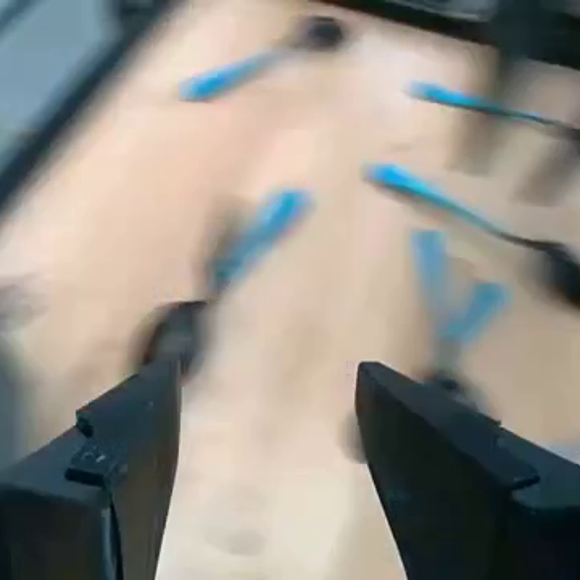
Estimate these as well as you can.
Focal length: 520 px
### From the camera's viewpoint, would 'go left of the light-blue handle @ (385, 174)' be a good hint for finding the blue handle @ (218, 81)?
Yes

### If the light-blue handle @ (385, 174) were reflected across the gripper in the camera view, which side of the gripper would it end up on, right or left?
Left

